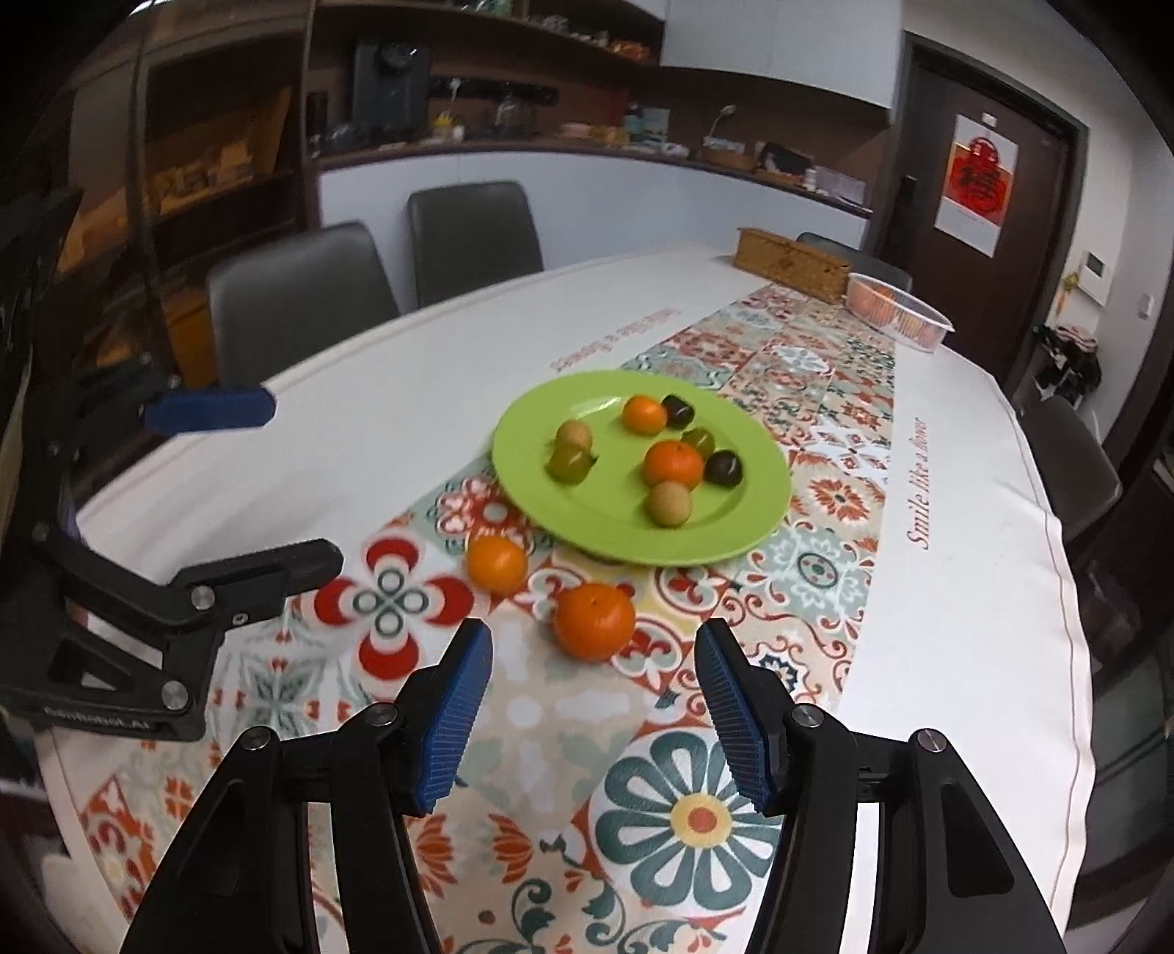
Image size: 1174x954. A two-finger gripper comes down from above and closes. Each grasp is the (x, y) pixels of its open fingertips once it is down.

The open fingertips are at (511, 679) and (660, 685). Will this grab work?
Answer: No

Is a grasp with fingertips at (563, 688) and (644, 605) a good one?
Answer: Yes

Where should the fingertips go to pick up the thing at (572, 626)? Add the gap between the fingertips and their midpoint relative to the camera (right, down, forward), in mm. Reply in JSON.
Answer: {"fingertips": [[533, 625], [649, 644]], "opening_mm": 60, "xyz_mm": [-1, 67, 225]}

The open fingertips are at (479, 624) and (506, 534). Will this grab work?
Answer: Yes

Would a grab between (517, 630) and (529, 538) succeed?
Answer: No

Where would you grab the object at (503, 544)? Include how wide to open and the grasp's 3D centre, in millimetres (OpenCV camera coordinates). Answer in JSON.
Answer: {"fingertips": [[460, 552], [532, 601]], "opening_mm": 55, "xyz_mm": [-56, 40, 248]}

